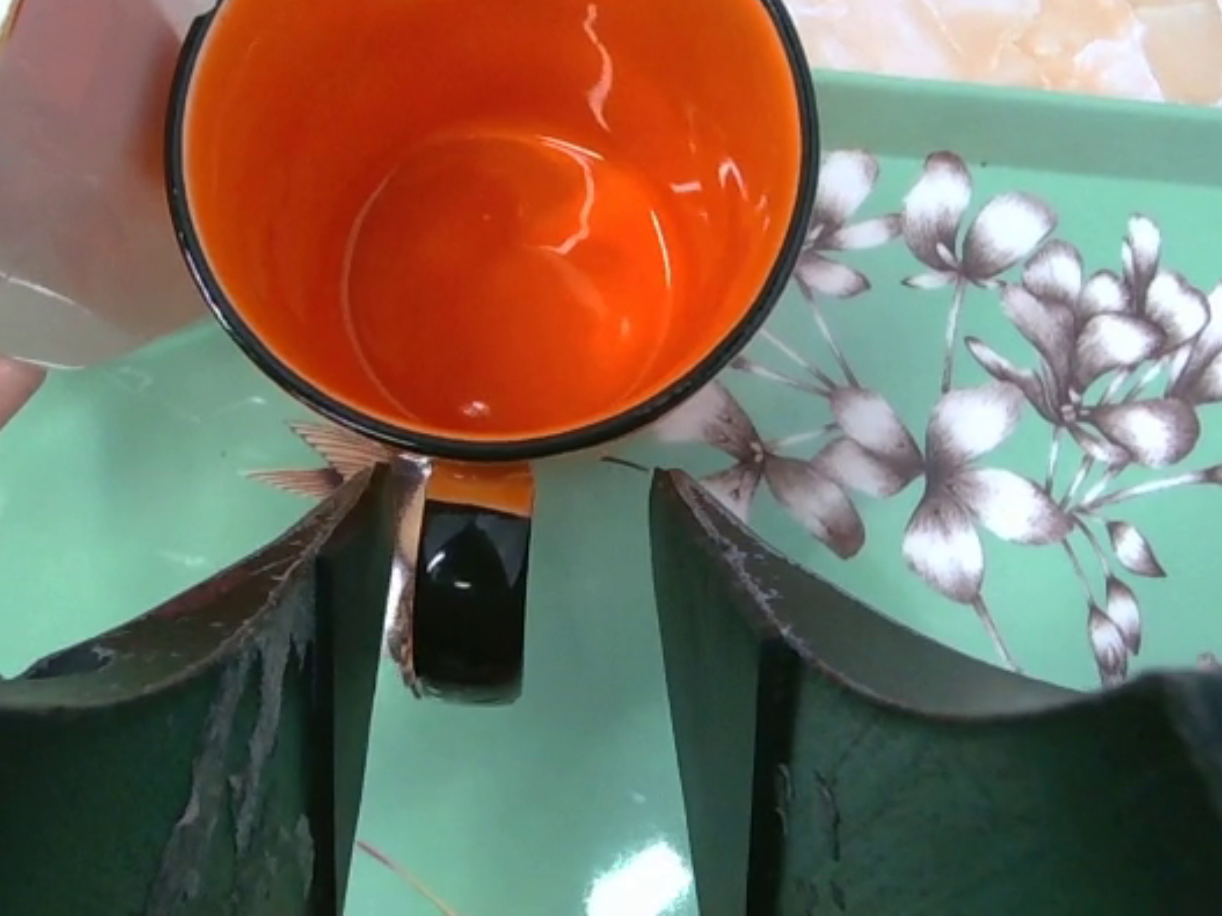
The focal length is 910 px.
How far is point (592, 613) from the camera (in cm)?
19.3
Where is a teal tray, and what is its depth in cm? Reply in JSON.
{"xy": [1002, 416], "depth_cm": 20.3}
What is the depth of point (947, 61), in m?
0.222
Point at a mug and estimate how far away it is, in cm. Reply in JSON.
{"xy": [492, 149], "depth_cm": 18.2}
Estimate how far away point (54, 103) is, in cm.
10.5
